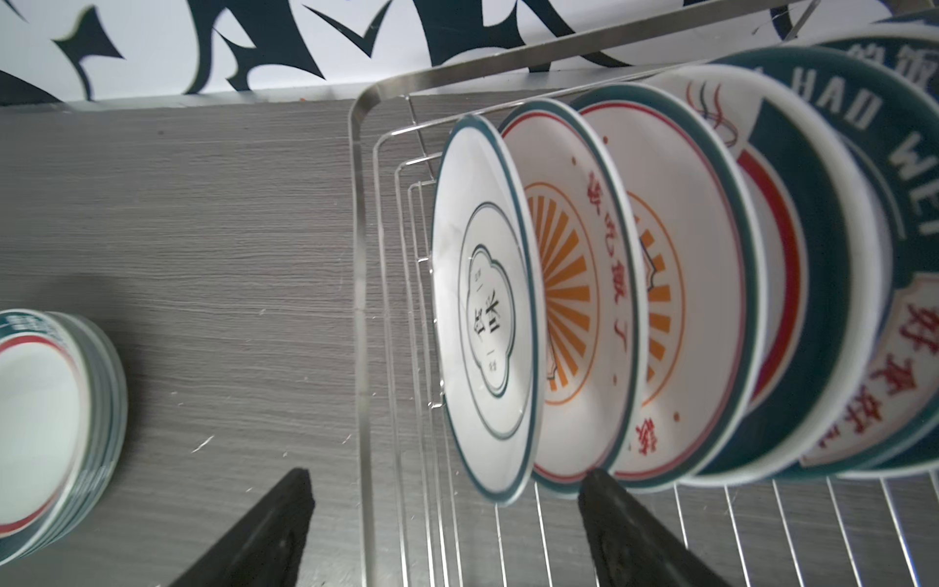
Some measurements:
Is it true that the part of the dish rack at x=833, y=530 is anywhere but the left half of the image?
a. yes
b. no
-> a. yes
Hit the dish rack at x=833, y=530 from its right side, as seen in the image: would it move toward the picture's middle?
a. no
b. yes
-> b. yes
